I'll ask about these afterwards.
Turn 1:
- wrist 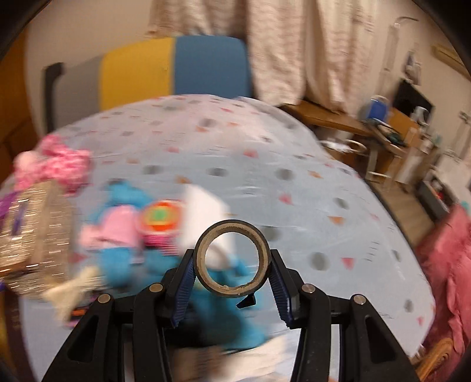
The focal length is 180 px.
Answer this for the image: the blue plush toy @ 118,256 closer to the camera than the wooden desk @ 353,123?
yep
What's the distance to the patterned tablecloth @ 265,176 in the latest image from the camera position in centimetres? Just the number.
36.8
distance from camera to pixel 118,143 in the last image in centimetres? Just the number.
44.4
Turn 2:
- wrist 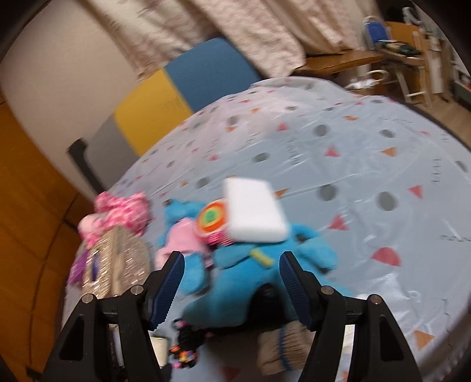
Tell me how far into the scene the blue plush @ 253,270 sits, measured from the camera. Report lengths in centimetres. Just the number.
17.2
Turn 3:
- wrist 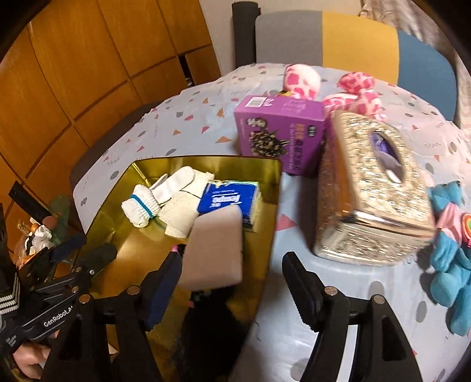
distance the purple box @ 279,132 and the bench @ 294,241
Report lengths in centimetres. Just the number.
13.8
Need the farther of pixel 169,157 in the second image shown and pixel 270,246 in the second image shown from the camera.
pixel 169,157 in the second image shown
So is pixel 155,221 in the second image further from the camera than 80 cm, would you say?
nope
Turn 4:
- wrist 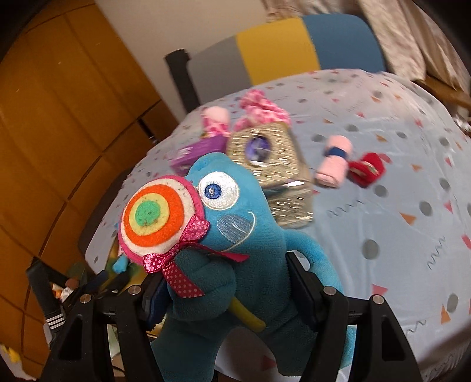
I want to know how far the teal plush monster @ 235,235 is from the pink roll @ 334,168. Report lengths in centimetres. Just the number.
25.2
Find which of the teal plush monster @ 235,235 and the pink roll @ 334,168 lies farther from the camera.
pink roll
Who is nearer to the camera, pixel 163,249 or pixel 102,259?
pixel 163,249
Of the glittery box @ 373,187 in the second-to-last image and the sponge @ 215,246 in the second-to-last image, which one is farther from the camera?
sponge
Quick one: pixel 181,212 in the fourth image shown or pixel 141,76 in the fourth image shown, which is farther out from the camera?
pixel 141,76 in the fourth image shown
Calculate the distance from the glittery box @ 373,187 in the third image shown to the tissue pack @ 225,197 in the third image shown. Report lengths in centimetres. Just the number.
17.0
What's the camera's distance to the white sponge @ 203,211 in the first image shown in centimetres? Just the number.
18.9
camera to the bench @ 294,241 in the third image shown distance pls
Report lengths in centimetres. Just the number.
20.7
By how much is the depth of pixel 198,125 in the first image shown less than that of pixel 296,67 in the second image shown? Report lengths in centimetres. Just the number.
19.3
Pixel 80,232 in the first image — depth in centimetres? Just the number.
23.4
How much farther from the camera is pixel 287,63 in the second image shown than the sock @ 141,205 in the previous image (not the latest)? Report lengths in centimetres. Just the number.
42.1
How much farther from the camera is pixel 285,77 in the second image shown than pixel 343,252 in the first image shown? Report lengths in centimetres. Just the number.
27.7
